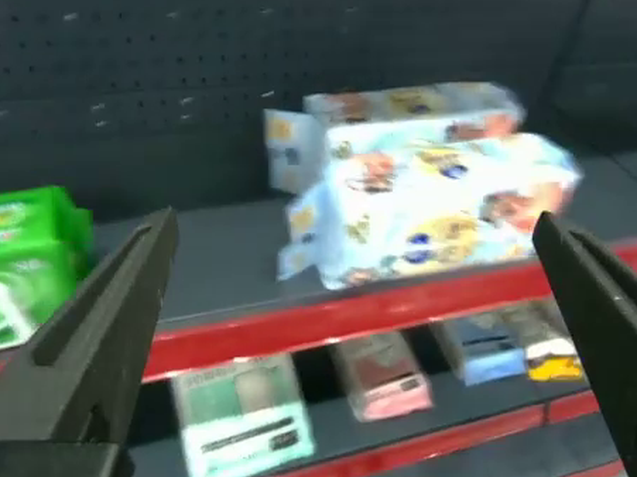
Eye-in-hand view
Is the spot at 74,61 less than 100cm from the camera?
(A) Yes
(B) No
A
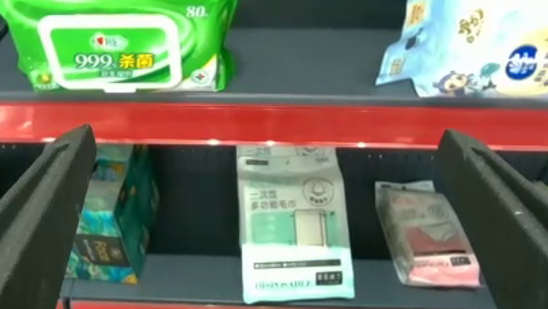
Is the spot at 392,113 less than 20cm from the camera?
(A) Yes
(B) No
B
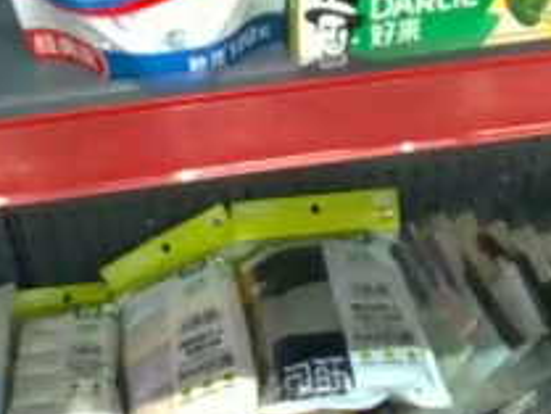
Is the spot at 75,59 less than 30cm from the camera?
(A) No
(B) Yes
A
